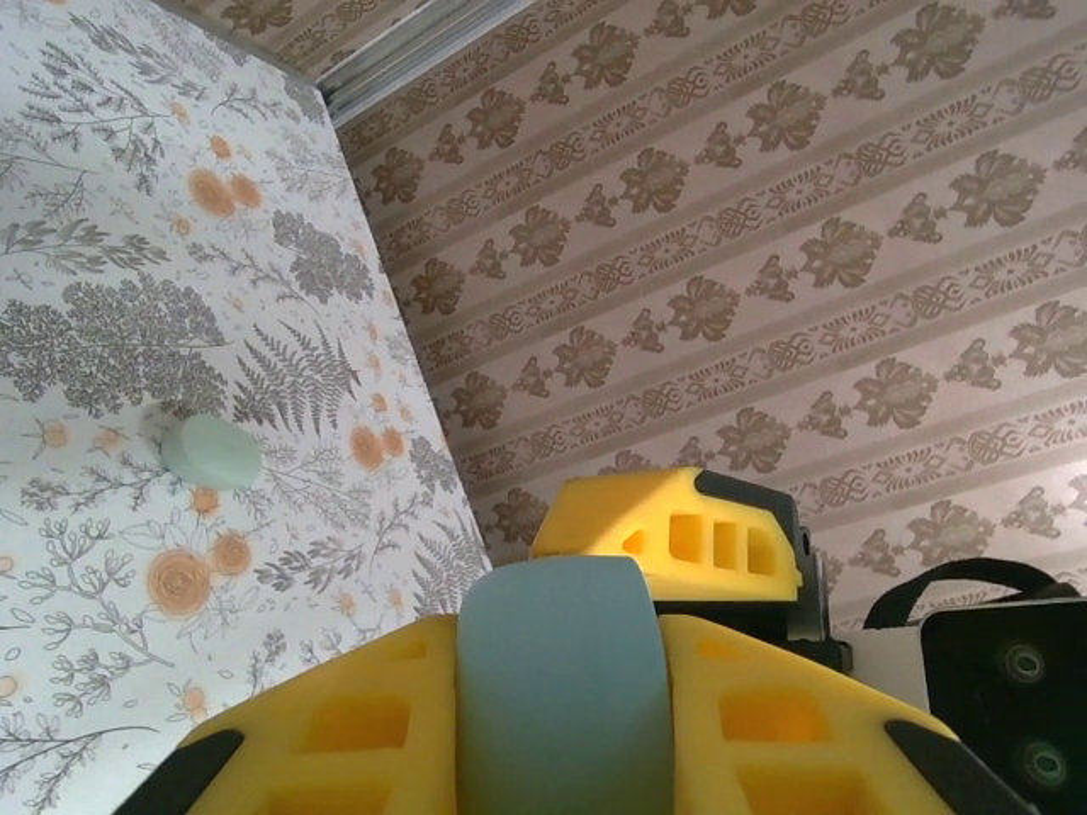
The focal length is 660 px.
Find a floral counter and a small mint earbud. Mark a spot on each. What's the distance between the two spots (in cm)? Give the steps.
Floral counter: pixel (102, 340), depth ≈ 39.3 cm
Small mint earbud: pixel (213, 452), depth ≈ 40.6 cm
Difference in the image plane ≈ 9.1 cm
Depth difference = 40.6 - 39.3 = 1.3 cm
Straight-line distance = sqrt(difference in the image plane^2 + depth difference^2) = sqrt(9.1^2 + 1.3^2) = 9.2 cm
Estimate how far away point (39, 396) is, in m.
0.350
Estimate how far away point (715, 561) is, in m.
0.148
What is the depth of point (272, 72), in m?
0.651
